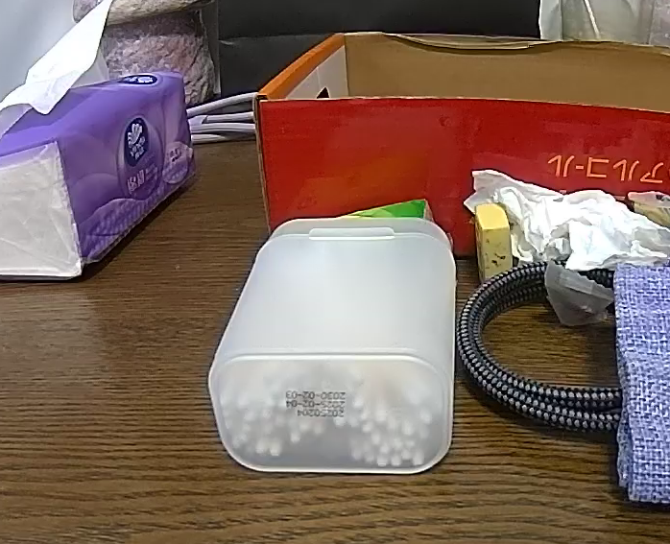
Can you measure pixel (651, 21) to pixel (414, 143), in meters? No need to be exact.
0.42
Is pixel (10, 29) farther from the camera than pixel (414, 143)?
yep
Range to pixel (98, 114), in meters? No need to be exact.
0.33
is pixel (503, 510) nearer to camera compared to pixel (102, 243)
yep
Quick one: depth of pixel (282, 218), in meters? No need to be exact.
0.31
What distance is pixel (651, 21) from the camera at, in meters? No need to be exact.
0.57
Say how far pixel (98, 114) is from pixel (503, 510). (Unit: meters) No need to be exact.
0.26
